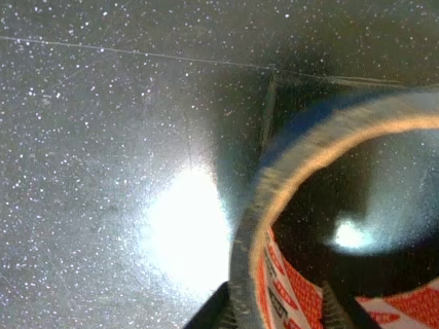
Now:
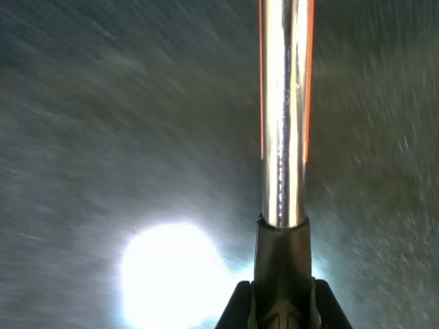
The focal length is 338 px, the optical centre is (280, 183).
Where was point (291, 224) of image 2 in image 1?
moved
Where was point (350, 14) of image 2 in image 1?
out of view
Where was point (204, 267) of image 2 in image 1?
out of view
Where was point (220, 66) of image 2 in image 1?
out of view
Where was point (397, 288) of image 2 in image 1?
out of view
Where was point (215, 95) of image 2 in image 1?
out of view
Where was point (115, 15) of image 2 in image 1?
out of view
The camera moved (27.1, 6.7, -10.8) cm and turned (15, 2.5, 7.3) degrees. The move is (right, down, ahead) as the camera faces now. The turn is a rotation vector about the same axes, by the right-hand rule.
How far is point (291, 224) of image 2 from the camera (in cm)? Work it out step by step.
Match in image 1: it moved, so can't triangulate
Estimated depth ~ 8.0 cm
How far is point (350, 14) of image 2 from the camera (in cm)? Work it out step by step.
Match in image 1: out of view, so can't triangulate
Estimated depth ~ 23.3 cm
